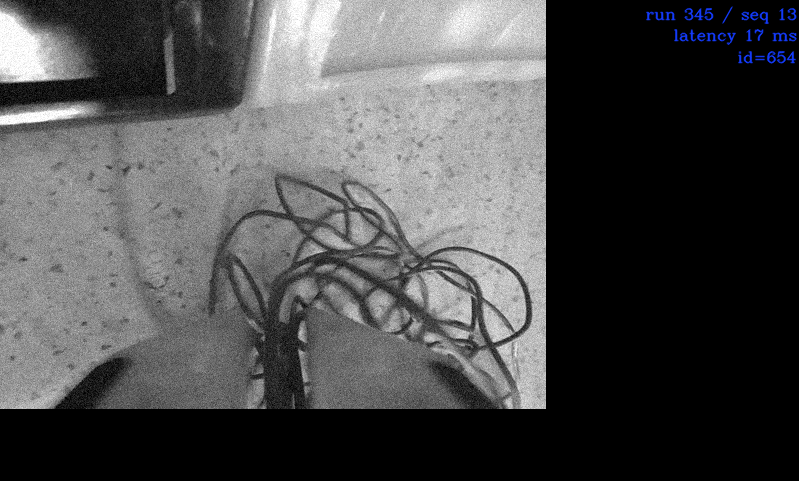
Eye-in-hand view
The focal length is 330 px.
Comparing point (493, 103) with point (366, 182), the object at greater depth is point (493, 103).
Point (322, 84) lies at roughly 7.6 centimeters from the camera.
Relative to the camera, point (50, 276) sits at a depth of 8.9 centimeters.
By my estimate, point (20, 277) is 8.7 centimeters from the camera.
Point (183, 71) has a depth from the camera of 6.1 centimeters.
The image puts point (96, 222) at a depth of 9.2 centimeters.
